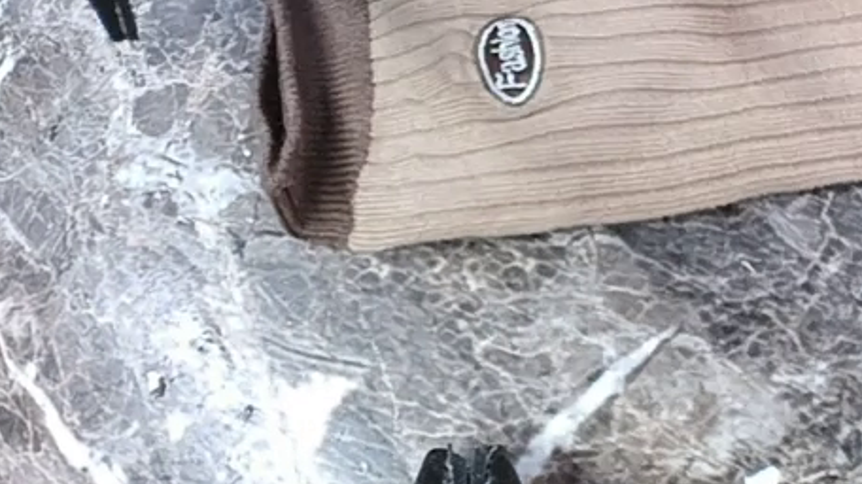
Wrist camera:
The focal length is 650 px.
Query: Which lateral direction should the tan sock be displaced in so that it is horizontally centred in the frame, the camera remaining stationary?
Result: Left
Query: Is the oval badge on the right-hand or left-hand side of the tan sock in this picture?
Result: Left
